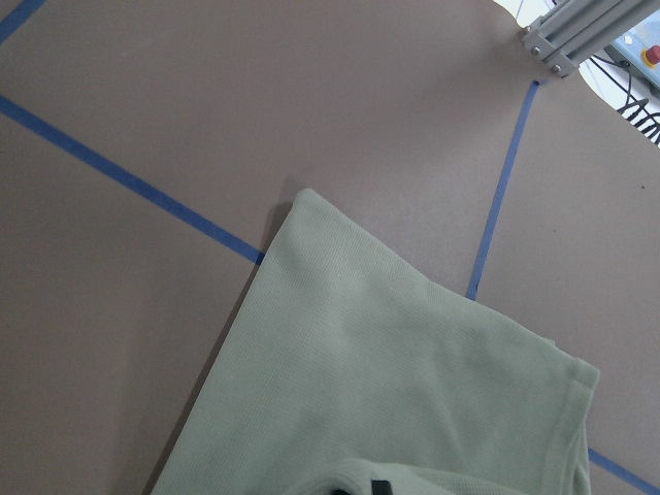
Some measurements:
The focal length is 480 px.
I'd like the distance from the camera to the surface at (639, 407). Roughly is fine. 18 inches.
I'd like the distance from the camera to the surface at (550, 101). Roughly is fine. 21 inches.
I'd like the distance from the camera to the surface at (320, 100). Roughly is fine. 16 inches.
